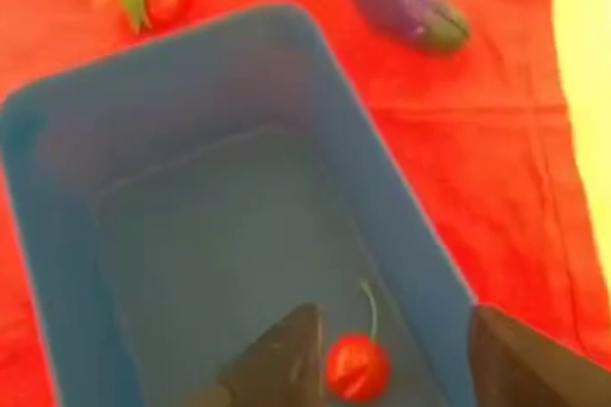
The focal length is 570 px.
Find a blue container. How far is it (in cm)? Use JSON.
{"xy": [213, 200], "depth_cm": 26.6}
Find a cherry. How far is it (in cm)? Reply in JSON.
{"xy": [357, 364], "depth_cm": 21.4}
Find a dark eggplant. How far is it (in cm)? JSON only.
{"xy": [402, 9], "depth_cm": 28.6}
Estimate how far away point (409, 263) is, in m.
0.223
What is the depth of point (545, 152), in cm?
27.6
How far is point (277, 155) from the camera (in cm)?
27.5
